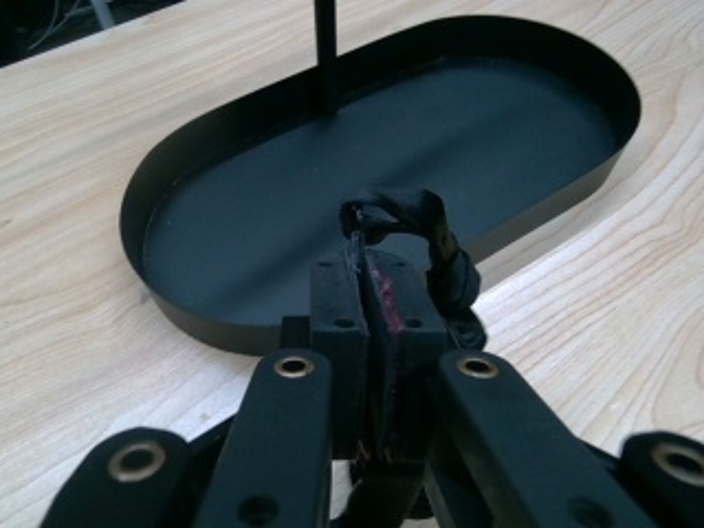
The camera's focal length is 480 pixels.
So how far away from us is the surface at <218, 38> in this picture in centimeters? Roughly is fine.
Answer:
37cm
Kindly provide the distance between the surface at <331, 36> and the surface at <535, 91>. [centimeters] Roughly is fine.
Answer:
14cm
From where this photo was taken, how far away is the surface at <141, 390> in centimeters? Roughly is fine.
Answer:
21cm
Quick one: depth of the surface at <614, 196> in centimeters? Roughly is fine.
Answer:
27cm
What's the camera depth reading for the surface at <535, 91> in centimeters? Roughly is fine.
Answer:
32cm
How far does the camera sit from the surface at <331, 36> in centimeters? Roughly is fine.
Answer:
27cm
